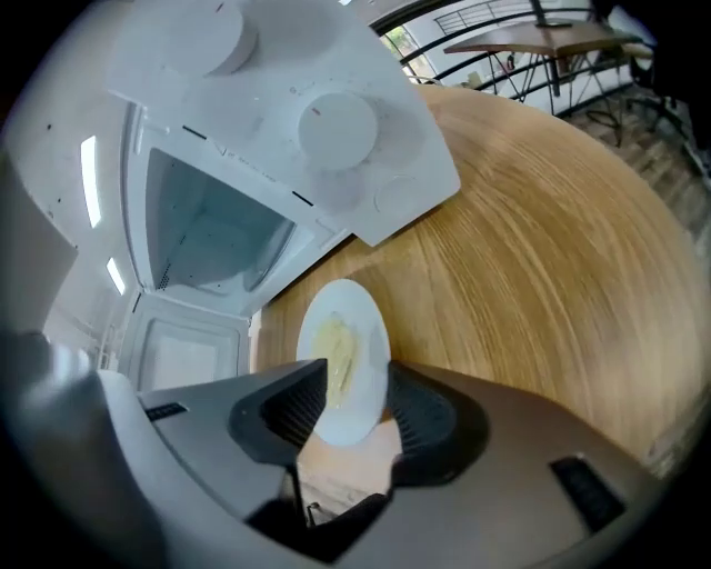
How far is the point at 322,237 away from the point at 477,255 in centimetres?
15.2

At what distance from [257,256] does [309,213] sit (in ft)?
0.814

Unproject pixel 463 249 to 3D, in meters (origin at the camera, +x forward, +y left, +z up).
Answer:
(0.117, -0.084, 0.025)

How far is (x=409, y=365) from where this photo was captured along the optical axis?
0.294 ft

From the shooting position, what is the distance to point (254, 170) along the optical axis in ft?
0.351

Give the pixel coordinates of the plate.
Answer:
(369, 361)

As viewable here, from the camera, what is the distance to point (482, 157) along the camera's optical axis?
0.121 metres

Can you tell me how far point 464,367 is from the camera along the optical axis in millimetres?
93

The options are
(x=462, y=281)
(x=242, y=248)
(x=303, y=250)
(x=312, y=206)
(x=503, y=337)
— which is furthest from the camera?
(x=242, y=248)

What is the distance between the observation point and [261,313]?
1.076 ft

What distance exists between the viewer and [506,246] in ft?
0.313

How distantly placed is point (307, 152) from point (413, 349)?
0.493 ft

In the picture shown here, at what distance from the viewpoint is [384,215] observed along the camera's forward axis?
0.129m

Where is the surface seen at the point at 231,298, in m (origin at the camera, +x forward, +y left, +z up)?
(0.316, 0.271, -0.037)

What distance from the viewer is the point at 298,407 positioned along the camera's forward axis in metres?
0.068

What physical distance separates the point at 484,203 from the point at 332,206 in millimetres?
125

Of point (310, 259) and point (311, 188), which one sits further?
point (310, 259)

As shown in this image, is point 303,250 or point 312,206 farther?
point 303,250
